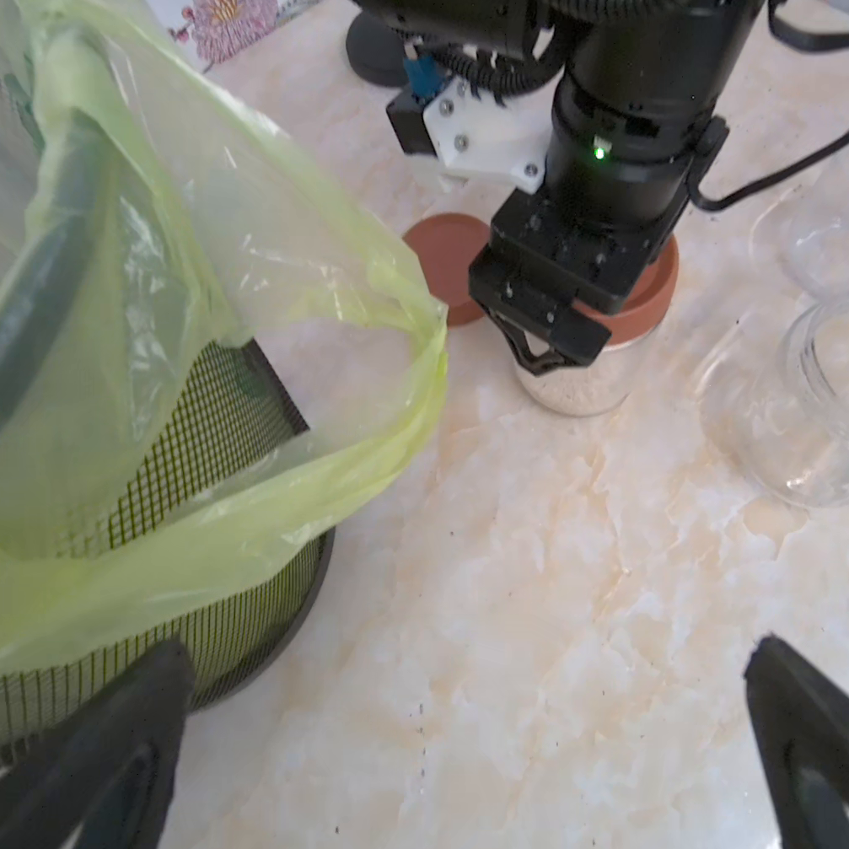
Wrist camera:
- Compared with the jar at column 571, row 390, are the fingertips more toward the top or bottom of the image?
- Bottom
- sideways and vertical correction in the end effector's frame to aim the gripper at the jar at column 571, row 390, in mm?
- Right: 61 mm, down: 88 mm
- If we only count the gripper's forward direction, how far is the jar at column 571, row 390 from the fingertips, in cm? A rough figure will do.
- 24 cm
